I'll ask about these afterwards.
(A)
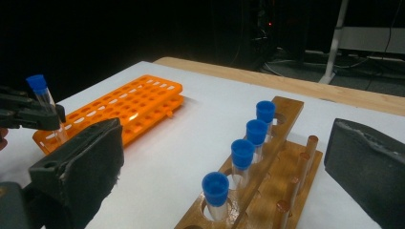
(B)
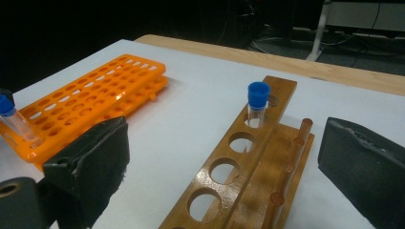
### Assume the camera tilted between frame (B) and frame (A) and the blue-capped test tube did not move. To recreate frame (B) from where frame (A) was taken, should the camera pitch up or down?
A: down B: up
A

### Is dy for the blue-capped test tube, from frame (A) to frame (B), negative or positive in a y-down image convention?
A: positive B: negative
B

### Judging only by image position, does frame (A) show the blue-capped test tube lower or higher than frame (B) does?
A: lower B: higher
A

